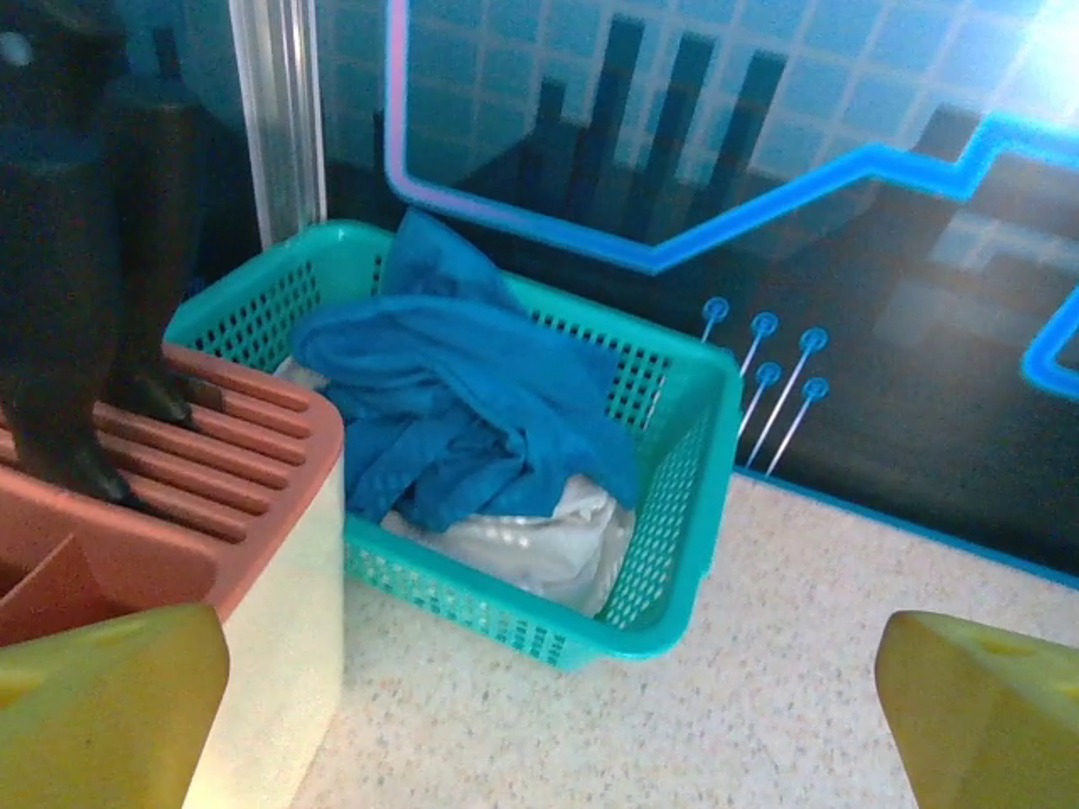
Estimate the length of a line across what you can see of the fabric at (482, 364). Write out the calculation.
Actual span ≈ 20.0 cm
Endpoints: (329, 383), (607, 349)
Span in pixels = √((607 − 329)² + (383 − 349)²) = 280 px
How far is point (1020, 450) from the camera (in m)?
0.48
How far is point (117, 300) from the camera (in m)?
0.15
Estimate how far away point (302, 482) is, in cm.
21.8
